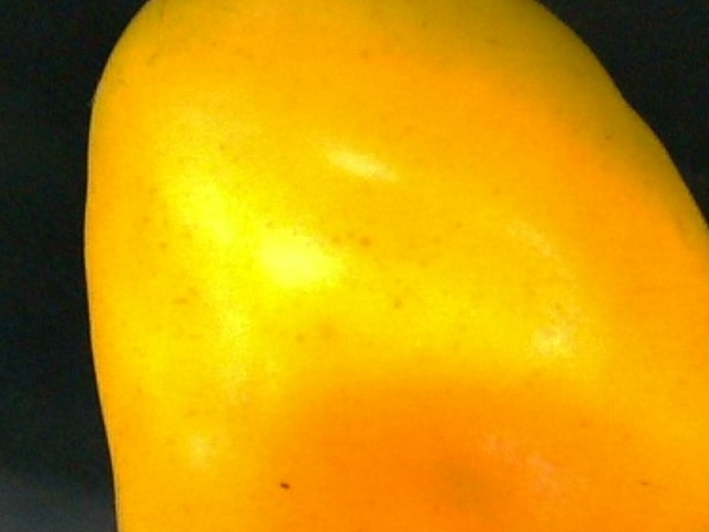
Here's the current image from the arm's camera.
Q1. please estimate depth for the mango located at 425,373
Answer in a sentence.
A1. The depth of the mango located at 425,373 is 56 millimeters.

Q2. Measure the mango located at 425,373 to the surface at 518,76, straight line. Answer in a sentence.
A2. The mango located at 425,373 and the surface at 518,76 sit about 26 millimeters from each other.

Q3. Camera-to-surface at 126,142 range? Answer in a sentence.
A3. The surface at 126,142 has a depth from the camera of 65 millimeters.

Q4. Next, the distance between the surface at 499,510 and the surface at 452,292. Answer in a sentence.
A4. The surface at 452,292 lies at a distance from the surface at 499,510 of about 17 millimeters.

